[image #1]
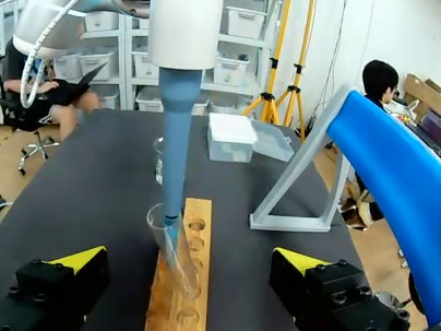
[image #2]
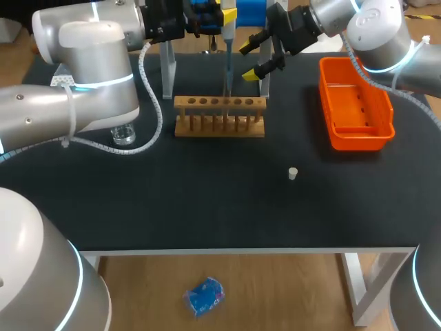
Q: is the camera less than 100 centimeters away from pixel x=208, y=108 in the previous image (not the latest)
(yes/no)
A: no
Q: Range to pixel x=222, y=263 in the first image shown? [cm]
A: approx. 32.7 centimeters
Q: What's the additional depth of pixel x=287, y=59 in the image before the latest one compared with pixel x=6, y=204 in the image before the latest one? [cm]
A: approx. 103.6 centimeters
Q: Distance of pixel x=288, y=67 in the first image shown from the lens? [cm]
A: approx. 213.9 centimeters
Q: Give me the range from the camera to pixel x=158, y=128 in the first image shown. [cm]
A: approx. 63.7 centimeters
